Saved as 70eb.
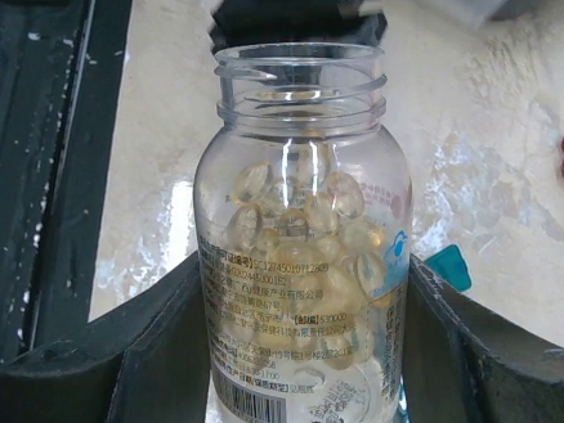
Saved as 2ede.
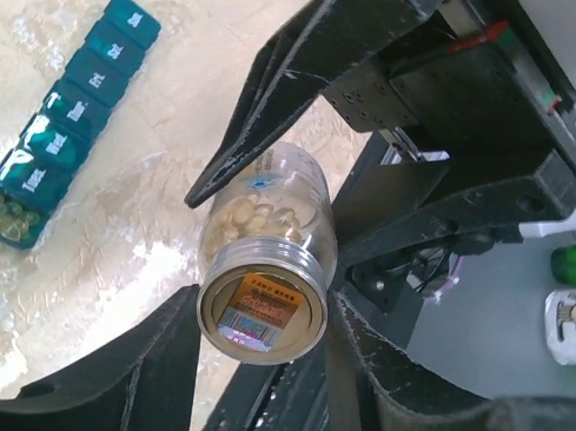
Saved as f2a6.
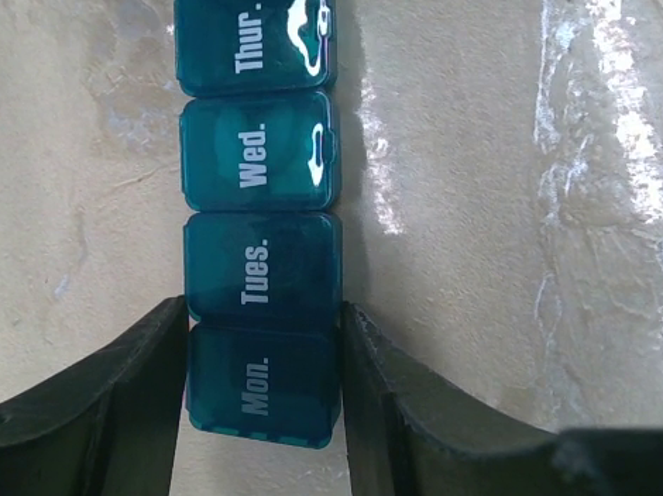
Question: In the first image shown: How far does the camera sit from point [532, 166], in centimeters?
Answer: 38

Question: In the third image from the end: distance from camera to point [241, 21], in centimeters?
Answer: 27

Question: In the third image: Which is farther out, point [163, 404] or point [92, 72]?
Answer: point [92, 72]

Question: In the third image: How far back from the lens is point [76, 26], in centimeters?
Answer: 16

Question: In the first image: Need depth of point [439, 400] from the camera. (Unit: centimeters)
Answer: 10

